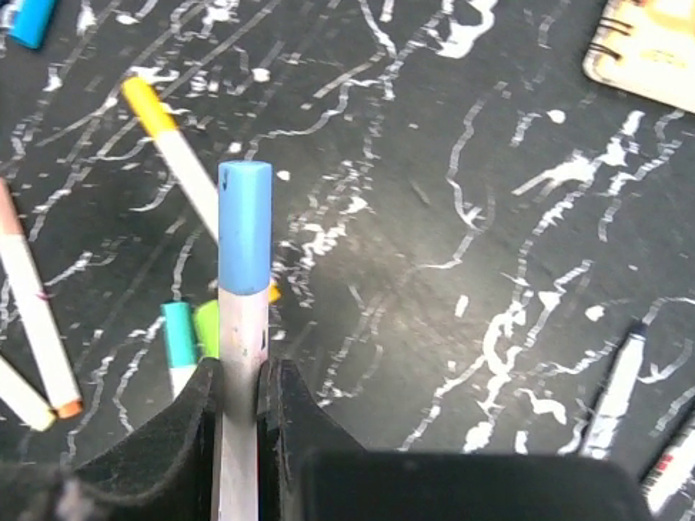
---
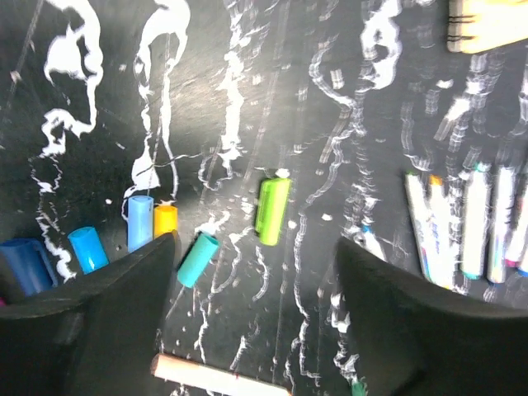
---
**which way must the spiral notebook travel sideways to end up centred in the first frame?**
left

